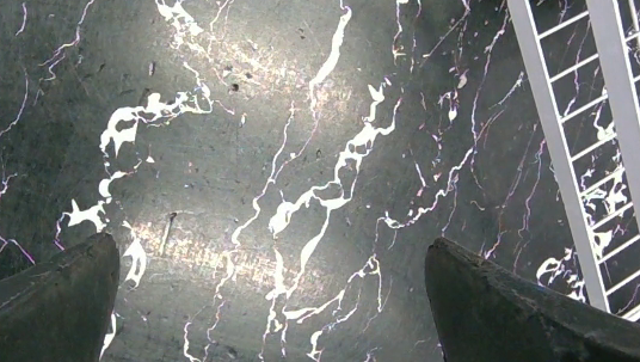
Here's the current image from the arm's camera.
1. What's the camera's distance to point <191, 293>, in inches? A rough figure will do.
12 inches
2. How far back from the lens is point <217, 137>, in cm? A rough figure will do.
29 centimeters
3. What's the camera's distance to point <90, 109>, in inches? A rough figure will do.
10 inches
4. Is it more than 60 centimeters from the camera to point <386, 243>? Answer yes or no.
no
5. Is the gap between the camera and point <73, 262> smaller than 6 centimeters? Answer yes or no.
no
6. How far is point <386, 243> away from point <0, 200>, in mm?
229 millimeters
